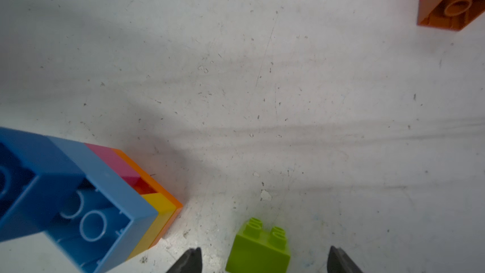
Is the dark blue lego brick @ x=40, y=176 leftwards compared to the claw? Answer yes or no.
Yes.
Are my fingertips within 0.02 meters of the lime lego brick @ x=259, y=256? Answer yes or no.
Yes.
